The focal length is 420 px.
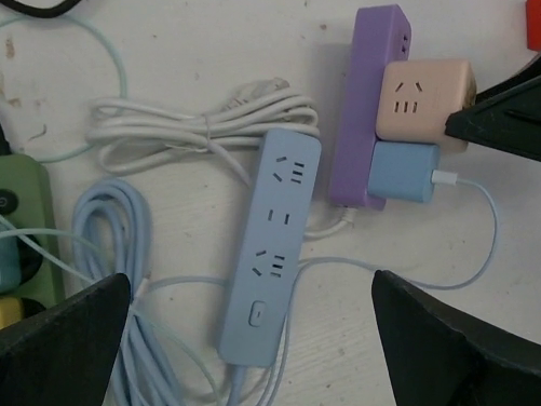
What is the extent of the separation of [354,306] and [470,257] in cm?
12.9

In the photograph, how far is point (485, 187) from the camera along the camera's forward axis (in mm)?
410

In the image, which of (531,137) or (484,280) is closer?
(531,137)

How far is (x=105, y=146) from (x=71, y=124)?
0.037 m

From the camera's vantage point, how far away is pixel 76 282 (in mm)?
296

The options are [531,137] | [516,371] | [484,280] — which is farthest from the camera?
[484,280]

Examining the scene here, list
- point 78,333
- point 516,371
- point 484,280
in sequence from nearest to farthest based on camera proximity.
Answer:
point 516,371, point 78,333, point 484,280

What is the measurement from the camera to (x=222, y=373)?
0.317 meters

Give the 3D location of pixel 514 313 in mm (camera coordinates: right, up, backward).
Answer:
(235, -107, -398)

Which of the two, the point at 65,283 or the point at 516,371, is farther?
the point at 65,283

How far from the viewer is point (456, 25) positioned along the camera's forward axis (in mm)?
428

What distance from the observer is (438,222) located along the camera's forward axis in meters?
0.389

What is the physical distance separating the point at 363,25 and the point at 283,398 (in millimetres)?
304

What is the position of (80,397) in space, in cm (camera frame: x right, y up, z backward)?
(-5.0, -5.1, -10.9)

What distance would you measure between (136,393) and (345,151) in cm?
22.8

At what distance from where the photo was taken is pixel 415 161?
1.004 feet

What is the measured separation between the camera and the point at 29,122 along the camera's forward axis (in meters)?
0.304

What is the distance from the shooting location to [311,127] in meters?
0.331

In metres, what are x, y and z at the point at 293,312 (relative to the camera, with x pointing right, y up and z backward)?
(0.018, -0.088, -0.339)

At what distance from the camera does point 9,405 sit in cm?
8.0

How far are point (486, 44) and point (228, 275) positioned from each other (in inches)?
14.07

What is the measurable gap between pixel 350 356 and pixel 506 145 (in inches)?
7.95

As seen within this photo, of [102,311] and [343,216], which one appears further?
[343,216]
